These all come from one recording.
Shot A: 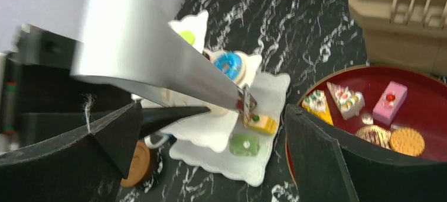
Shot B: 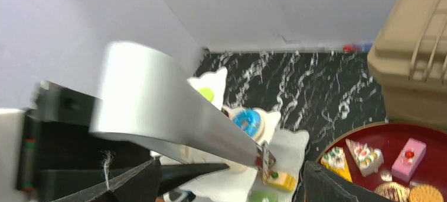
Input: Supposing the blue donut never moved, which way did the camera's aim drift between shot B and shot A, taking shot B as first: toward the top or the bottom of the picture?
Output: the bottom
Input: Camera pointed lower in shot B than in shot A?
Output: no
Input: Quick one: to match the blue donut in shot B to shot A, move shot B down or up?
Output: up
